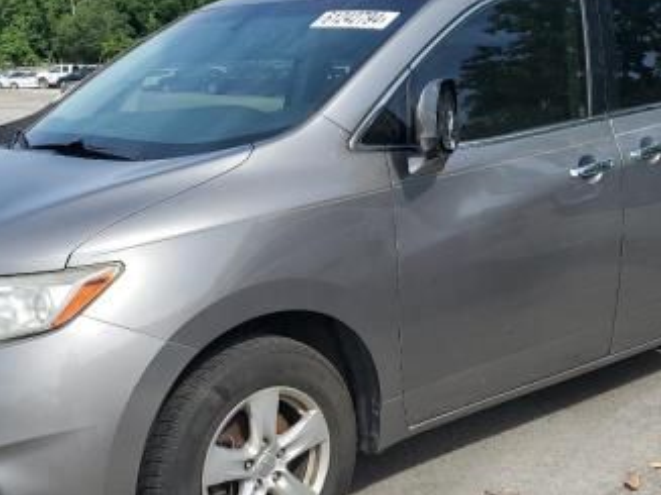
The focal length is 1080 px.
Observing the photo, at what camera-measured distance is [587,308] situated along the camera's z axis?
4167 millimetres

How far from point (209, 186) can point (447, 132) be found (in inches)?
31.9

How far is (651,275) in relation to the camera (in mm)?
4462

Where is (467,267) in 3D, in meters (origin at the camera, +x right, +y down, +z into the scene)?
(0.46, 0.07, 3.65)

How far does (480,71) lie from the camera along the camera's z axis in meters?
3.84

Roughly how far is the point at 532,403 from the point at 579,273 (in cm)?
94

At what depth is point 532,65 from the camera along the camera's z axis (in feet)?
13.2

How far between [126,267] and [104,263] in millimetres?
59

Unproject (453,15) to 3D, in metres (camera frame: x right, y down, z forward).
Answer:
(0.43, -0.81, 3.77)

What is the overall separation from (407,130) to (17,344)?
4.79ft

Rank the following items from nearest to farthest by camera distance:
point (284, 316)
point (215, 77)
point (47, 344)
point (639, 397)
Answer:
1. point (47, 344)
2. point (284, 316)
3. point (215, 77)
4. point (639, 397)

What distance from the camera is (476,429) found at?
450 centimetres

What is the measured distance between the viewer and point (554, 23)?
13.6 feet

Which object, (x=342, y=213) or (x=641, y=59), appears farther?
(x=641, y=59)

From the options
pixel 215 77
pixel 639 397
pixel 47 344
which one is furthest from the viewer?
pixel 639 397

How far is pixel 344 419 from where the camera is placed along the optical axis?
11.1 feet

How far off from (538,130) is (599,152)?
1.03 ft

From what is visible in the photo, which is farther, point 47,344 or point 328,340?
point 328,340

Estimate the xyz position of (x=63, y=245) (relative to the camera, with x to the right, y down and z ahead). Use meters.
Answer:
(-0.71, -0.01, 2.84)

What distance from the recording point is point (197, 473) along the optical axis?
301cm

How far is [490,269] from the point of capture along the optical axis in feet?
12.2

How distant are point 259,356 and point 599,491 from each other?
5.01 ft

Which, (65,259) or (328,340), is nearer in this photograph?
(65,259)
